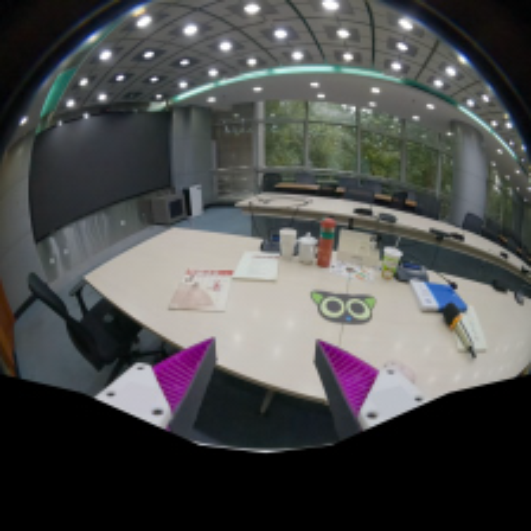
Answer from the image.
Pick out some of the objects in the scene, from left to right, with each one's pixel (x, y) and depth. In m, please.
- red white magazine: [200, 290]; 0.769 m
- white paper booklet: [252, 264]; 0.947 m
- black office chair: [271, 178]; 4.703 m
- white lidded mug: [288, 238]; 0.946 m
- white lidded mug: [306, 245]; 0.917 m
- black office chair: [306, 178]; 4.366 m
- red thermos bottle: [328, 226]; 0.857 m
- green black eye mask: [342, 309]; 0.669 m
- black office chair: [354, 193]; 2.742 m
- white paper cup: [392, 257]; 0.765 m
- black office chair: [399, 197]; 2.566 m
- black office chair: [427, 205]; 2.512 m

